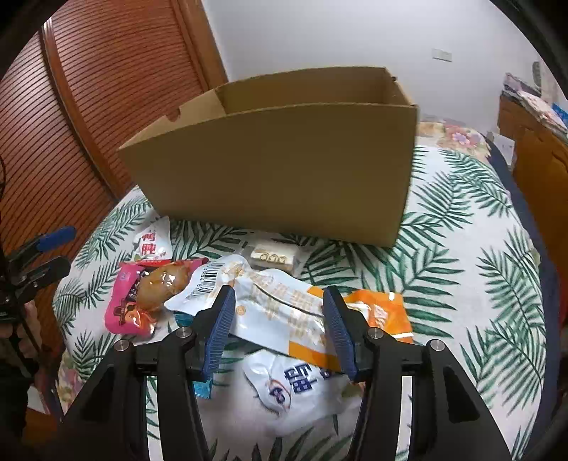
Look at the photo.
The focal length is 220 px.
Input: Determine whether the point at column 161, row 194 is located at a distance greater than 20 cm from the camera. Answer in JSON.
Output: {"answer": true}
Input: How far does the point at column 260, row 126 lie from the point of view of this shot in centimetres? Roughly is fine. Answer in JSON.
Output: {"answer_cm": 13}
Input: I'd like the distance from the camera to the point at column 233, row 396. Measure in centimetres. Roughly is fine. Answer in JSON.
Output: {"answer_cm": 12}
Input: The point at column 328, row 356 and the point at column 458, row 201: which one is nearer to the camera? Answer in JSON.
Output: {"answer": "point at column 328, row 356"}
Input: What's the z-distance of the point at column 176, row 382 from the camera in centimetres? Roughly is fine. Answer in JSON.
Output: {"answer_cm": 5}
